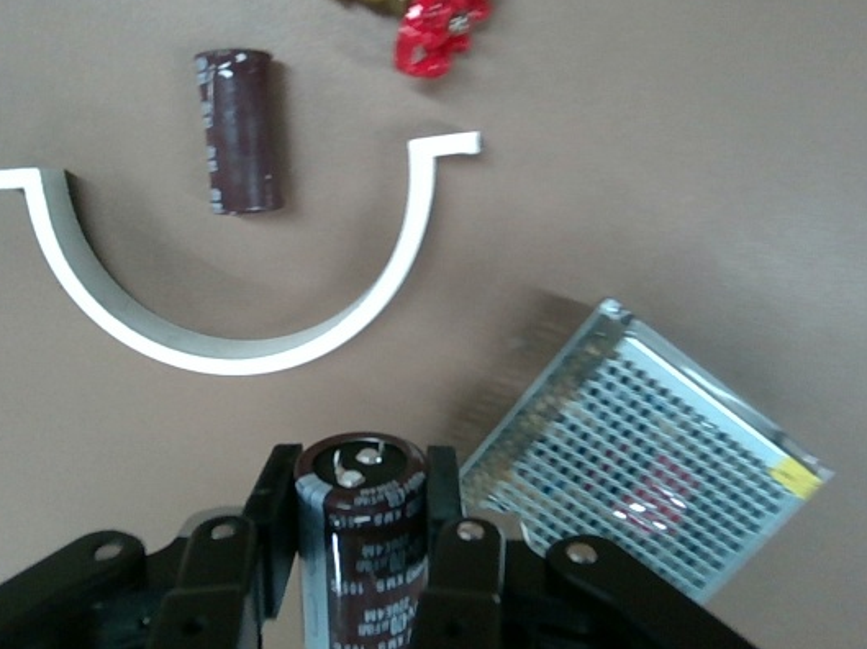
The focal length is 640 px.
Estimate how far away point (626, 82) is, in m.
0.256
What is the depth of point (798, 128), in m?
0.257
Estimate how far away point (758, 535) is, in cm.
24.9
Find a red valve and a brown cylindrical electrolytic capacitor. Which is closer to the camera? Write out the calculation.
Red valve: pixel (449, 4), depth ≈ 21.2 cm
Brown cylindrical electrolytic capacitor: pixel (230, 76), depth ≈ 23.6 cm
Comparison: 21.2 < 23.6
Answer: red valve
